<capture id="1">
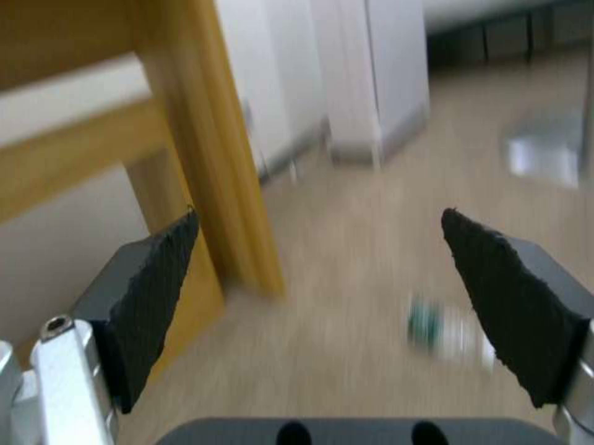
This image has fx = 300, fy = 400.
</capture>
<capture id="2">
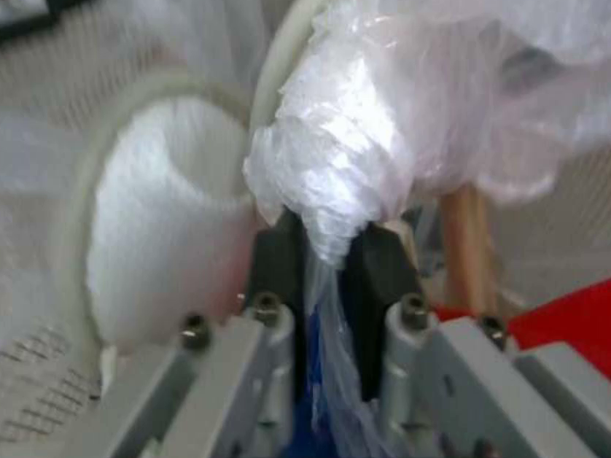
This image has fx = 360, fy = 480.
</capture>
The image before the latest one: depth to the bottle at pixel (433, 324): 56.7 centimetres
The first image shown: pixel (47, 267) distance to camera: 93.5 centimetres
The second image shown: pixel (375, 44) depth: 11.7 centimetres
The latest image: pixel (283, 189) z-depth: 11.9 centimetres
